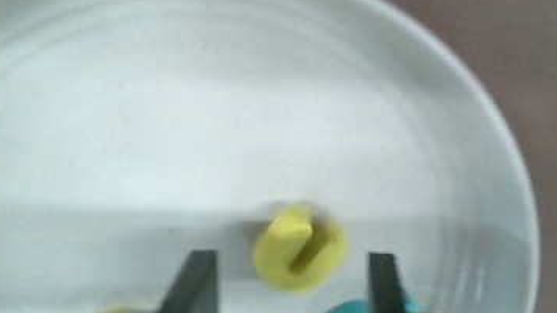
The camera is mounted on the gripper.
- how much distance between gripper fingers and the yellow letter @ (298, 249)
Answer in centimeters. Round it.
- 2cm
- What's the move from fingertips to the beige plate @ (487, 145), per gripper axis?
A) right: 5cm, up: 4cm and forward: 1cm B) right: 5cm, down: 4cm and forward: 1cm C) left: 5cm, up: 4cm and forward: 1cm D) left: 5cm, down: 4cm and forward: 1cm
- A
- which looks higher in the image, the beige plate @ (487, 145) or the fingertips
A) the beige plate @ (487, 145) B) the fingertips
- A
